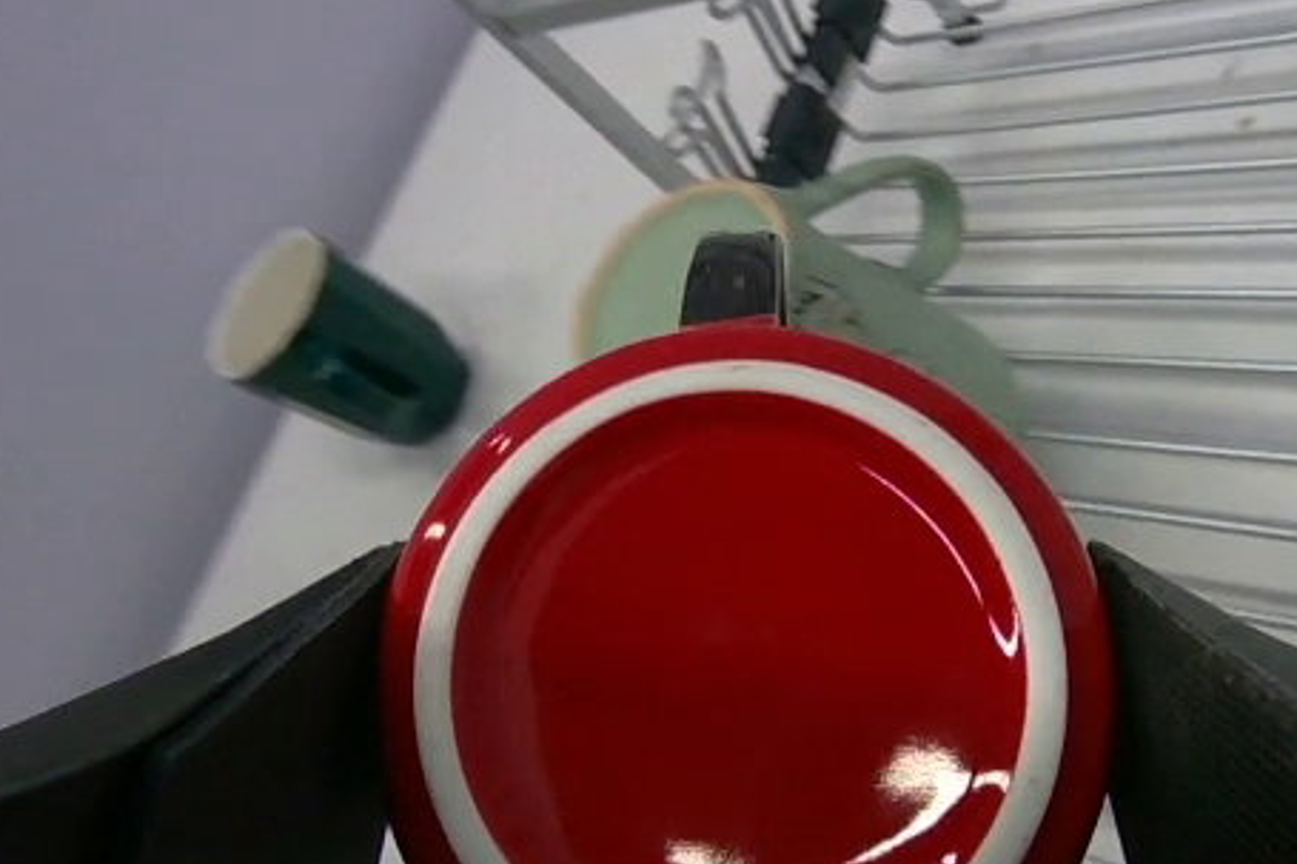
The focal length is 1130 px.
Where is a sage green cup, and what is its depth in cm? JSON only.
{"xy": [856, 297], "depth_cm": 29.5}
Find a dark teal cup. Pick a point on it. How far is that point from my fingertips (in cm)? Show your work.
Where the fingertips would meet: pixel (744, 558), depth ≈ 14.9 cm
Dark teal cup: pixel (312, 332), depth ≈ 52.3 cm
Ahead = object depth - fingertip depth = 52.3 - 14.9 = 37.4 cm
Right of the fingertips ≈ -20.6 cm
Down from the fingertips ≈ -6.0 cm
Total distance = √(ahead² + right² + down²) = √(37.4² + (-20.6)² + (-6.0)²) = 43.1 cm
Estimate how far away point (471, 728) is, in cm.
11.1
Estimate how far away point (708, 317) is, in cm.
14.2
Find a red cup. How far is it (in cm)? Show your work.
Position in the image: (748, 668)
Edge pixels: (386, 701), (1110, 701)
Size in the image = 1110 - 386 = 724 px
True size ≈ 7.3 cm
Depth = focal length · true size / size in the image = 1130 · 7.3 / 724 = 11.4 cm
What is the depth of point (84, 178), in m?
0.665
